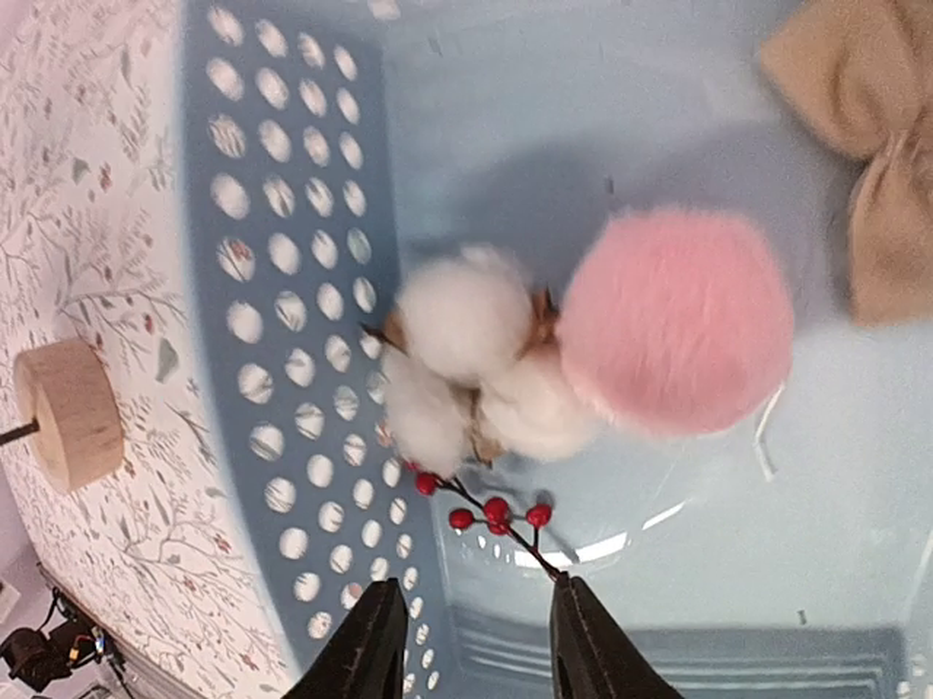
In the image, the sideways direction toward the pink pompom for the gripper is right.
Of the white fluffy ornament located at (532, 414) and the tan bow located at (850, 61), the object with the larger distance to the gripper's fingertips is the tan bow.
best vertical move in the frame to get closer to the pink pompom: up
